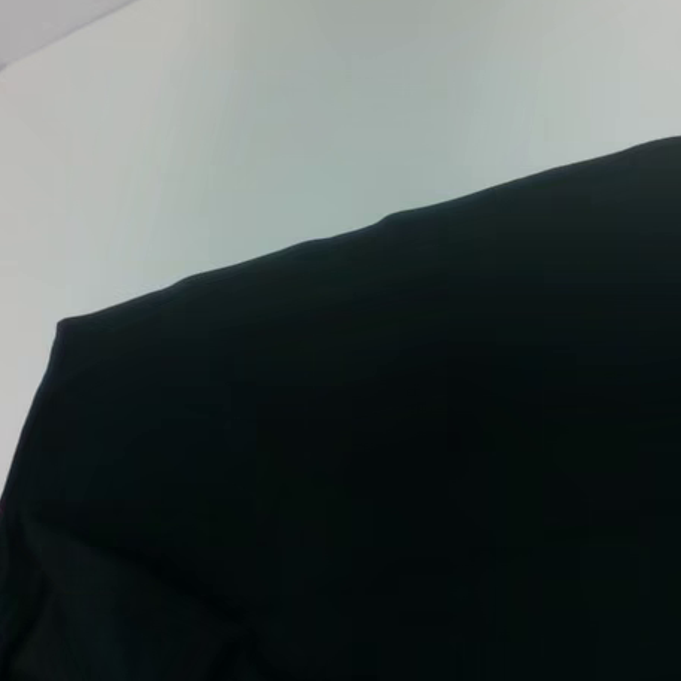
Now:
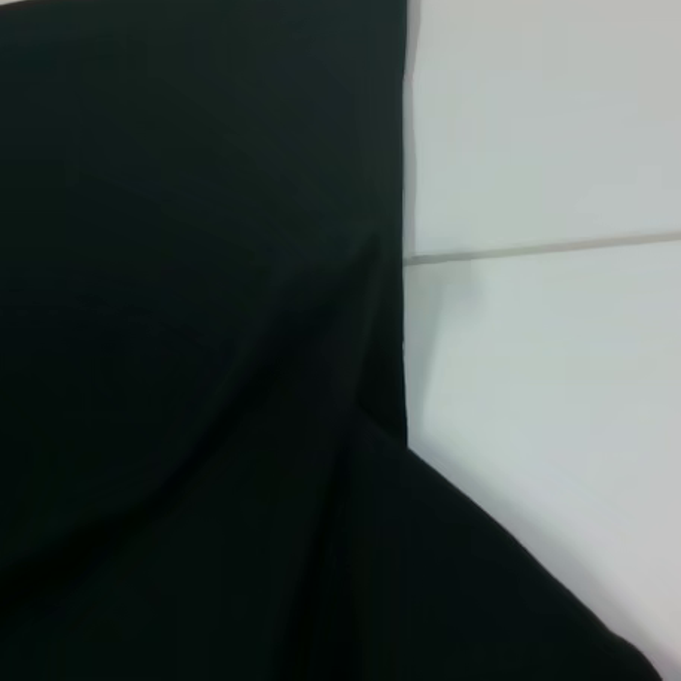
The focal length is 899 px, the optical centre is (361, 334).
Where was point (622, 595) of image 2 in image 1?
out of view
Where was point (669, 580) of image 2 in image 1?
out of view
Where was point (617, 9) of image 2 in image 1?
out of view
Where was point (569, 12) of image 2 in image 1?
out of view
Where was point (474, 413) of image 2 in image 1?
out of view
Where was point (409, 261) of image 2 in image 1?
out of view
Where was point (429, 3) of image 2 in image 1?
out of view
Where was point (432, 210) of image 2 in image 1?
out of view
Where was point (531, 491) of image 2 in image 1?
out of view
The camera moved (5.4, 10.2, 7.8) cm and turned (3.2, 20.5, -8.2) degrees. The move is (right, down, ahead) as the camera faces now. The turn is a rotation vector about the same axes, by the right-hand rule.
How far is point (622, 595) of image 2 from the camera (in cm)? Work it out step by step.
Same point in image 1: out of view, so can't triangulate
Depth by eye ~ 22.3 cm
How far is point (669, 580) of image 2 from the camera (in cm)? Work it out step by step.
Same point in image 1: out of view, so can't triangulate
Depth by eye ~ 22.3 cm
